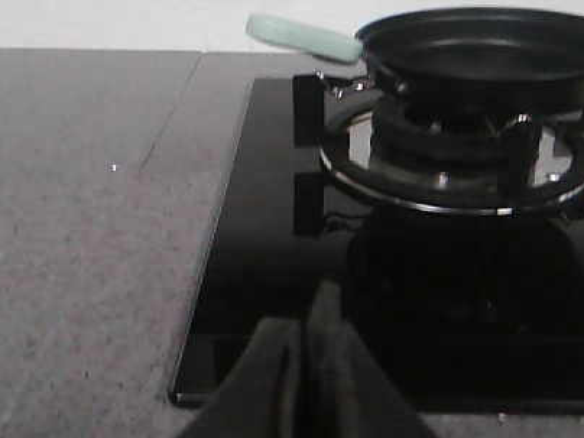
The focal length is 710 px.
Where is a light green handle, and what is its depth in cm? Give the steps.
Position in the image: (338, 46)
Edge pixels: (248, 24), (360, 52)
Size in pixels = √((360 - 248)² + (52 - 24)²) = 115 px
Actual size ≈ 6.1 cm
Depth = focal length × actual size / size in pixels = 710 × 6.1 / 115 = 37.7 cm
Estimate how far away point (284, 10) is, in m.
0.706
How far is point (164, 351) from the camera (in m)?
0.305
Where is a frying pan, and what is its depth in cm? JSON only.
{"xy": [448, 59], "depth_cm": 49.1}
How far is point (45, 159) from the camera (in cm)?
48.3
